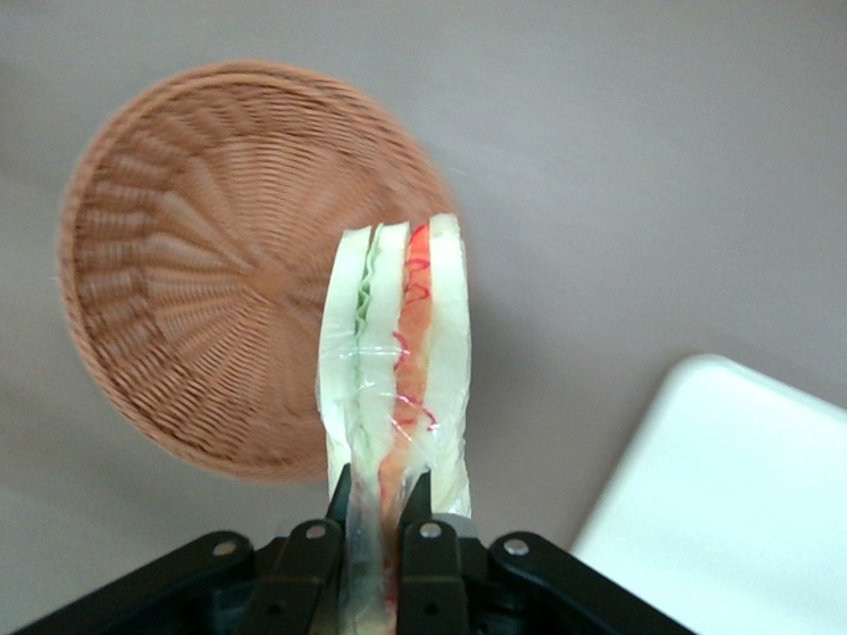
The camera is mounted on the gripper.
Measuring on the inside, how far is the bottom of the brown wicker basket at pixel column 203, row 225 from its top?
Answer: 0.049 metres.
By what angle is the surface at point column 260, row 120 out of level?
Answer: 60 deg.
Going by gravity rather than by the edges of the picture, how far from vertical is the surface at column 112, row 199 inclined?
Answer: 30 deg.
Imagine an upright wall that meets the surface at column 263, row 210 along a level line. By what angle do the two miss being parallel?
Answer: 89 deg.
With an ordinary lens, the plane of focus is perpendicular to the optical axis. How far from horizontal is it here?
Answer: 11 deg.
